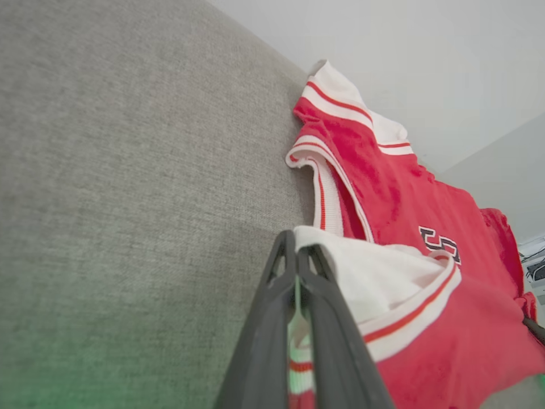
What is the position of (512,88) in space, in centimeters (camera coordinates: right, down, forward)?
(47.3, -22.9, 50.2)

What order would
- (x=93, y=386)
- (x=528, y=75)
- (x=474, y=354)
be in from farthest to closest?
1. (x=528, y=75)
2. (x=474, y=354)
3. (x=93, y=386)

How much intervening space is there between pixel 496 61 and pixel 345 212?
1.739 ft

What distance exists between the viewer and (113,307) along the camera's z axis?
9.3cm

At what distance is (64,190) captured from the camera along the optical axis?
0.331ft

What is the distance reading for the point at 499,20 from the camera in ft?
1.304

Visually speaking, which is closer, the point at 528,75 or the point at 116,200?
the point at 116,200

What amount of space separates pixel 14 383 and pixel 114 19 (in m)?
0.173

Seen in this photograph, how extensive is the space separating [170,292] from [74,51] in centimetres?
11.9

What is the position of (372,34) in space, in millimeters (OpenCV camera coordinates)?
(157, -271, 425)

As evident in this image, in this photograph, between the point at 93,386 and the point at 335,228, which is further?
the point at 335,228

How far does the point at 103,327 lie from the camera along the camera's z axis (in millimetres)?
89

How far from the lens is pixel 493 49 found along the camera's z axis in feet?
1.439

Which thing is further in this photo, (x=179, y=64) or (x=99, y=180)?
(x=179, y=64)

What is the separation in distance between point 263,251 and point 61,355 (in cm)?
7.6

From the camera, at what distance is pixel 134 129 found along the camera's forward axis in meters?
0.127

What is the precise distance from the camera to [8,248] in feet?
0.282

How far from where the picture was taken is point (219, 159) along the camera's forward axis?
14.5 cm

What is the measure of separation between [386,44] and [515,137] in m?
0.441

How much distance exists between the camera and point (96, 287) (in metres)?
0.093

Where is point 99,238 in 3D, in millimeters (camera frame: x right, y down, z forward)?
(-59, 12, 100)

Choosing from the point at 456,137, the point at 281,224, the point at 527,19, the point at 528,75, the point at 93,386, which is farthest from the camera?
the point at 456,137

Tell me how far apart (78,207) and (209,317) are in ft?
0.196
